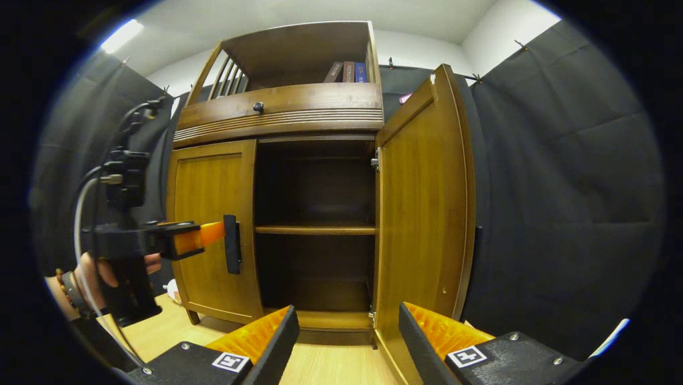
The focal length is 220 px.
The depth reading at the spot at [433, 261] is 8 in.
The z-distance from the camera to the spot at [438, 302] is 7 in.
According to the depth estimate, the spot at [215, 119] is 18 in from the camera.
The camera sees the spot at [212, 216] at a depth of 17 in.
